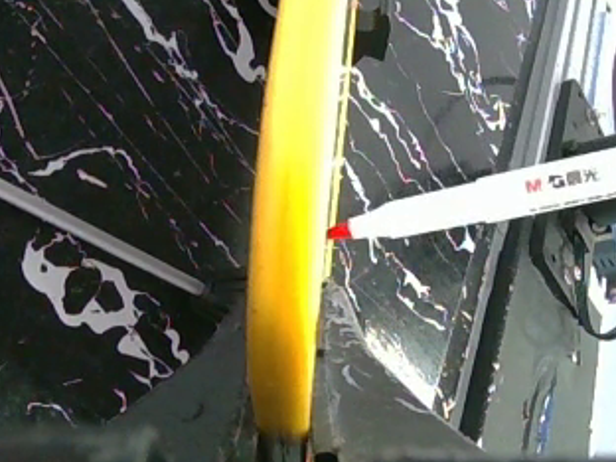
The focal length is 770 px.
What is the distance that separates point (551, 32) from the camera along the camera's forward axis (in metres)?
0.632

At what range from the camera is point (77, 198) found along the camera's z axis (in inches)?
9.33

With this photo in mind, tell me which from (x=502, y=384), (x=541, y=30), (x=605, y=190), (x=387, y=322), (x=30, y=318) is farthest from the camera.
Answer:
(x=541, y=30)

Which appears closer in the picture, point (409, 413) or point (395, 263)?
point (409, 413)

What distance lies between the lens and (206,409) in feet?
0.296

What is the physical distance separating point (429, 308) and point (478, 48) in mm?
204

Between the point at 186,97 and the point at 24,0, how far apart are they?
0.223ft

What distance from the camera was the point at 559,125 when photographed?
1.863 ft

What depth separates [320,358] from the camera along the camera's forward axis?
0.360 ft

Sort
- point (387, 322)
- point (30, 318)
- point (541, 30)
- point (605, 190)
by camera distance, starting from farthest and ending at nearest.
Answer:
1. point (541, 30)
2. point (387, 322)
3. point (30, 318)
4. point (605, 190)

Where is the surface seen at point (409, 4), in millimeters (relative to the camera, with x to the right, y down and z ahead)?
(58, -130, 440)

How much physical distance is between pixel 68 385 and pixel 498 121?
14.25 inches

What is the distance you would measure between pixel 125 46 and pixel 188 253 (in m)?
0.075

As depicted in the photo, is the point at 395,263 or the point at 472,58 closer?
the point at 395,263

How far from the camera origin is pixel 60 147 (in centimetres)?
23.6

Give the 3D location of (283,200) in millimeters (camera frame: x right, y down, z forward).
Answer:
(-2, -3, 63)

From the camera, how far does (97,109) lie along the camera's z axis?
24.9 cm

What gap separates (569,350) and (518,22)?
0.797 feet

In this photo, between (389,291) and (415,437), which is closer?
(415,437)

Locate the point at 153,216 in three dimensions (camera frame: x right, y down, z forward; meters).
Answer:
(-0.052, -0.005, 0.259)

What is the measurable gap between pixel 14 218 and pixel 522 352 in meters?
0.323

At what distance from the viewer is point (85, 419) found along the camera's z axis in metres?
0.224

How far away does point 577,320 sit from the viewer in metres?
0.523
